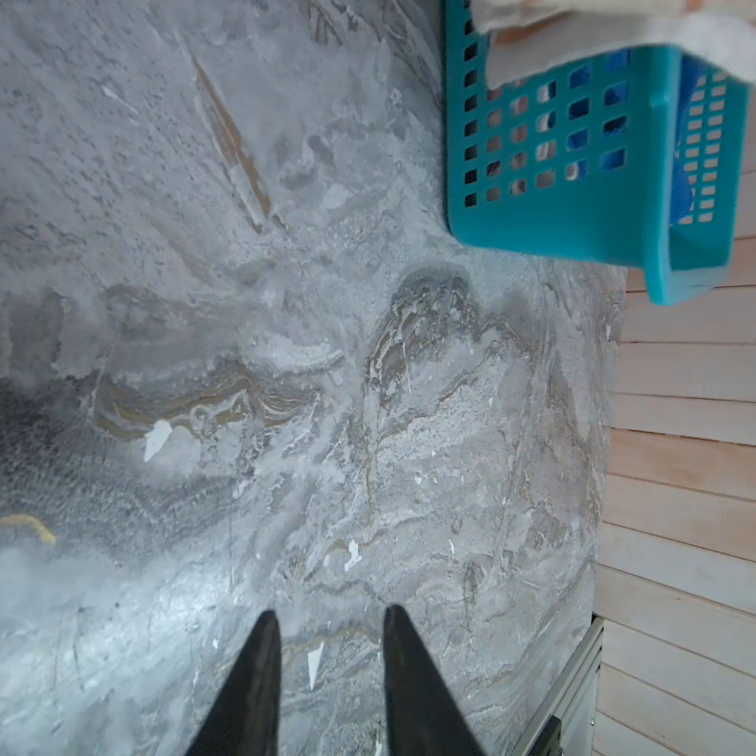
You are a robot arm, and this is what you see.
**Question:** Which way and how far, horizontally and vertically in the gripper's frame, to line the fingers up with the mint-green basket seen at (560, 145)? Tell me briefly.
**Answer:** Move 3.8 inches right and 3.7 inches up.

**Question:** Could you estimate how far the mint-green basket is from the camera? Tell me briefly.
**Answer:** 6.9 inches from the camera.

